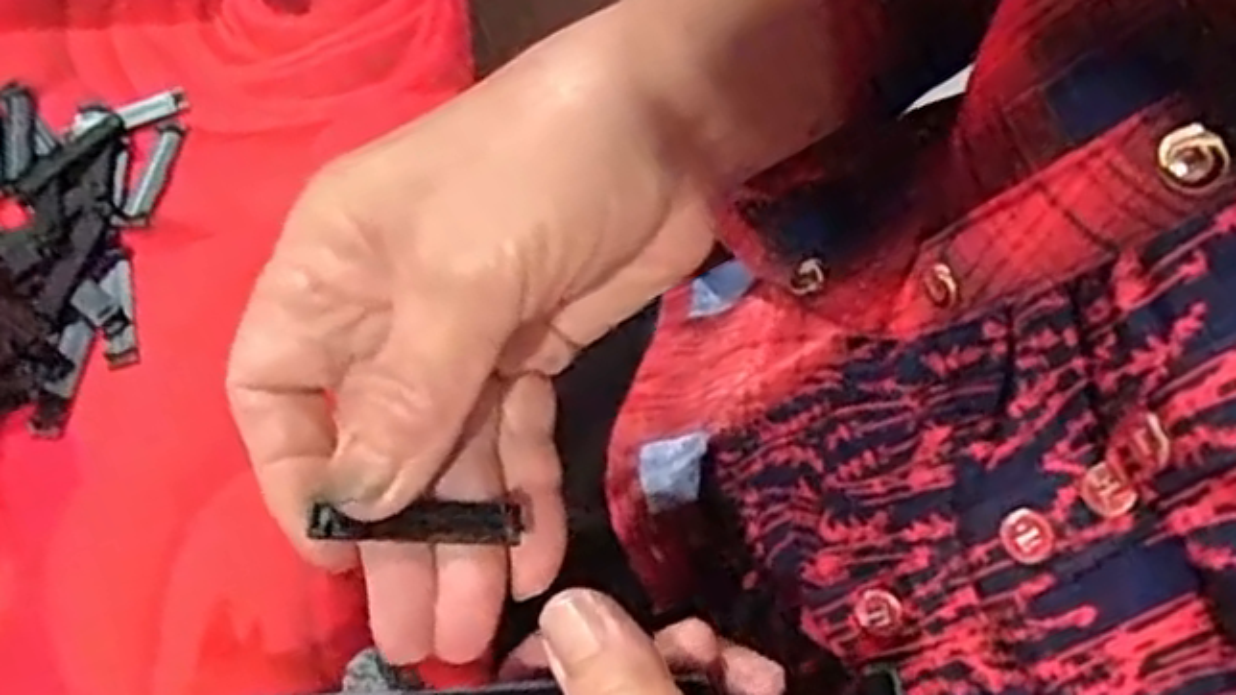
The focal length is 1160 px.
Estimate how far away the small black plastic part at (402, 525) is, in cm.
25.7
